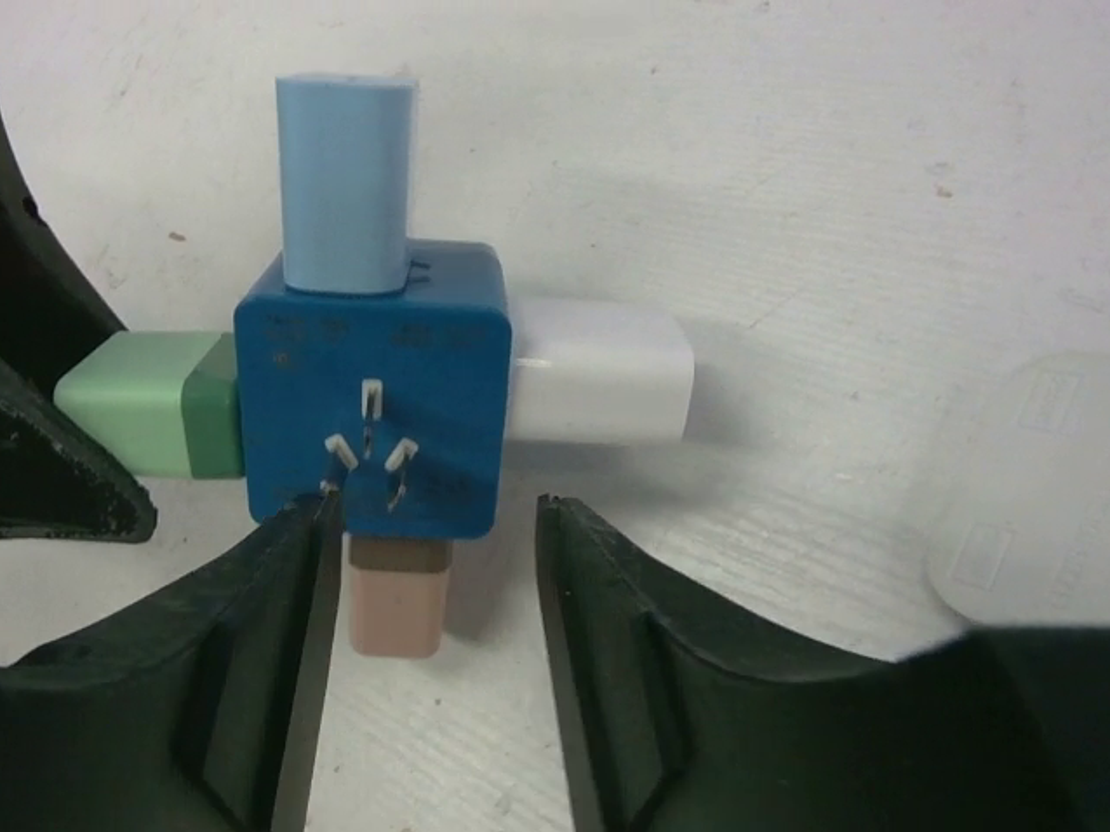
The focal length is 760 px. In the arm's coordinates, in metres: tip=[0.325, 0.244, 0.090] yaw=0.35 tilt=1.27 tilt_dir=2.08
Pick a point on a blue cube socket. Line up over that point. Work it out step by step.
Blue cube socket: at (373, 375)
Going straight down, the gripper lands at: (497, 536)
Offset right in the picture ≈ -0.015 m
Offset up in the picture ≈ 0.032 m
Picture right, in the arm's axes = (cos(yaw), sin(yaw)) = (cos(0.35), sin(0.35)) = (0.939, 0.343)
Picture up, in the arm's axes = (-sin(yaw), cos(yaw)) = (-0.343, 0.939)
Move = offset right × picture right + offset up × picture up = -0.015 × (0.939, 0.343) + 0.032 × (-0.343, 0.939) = (-0.025, 0.025) m
Goal = tip + move = (0.325, 0.244) + (-0.025, 0.025) = (0.300, 0.269) m
Distance to move = √((-0.025)² + 0.025²) = 0.035 m
Lined up already (within 0.02 m)? 0.035 ≥ 0.02, so no
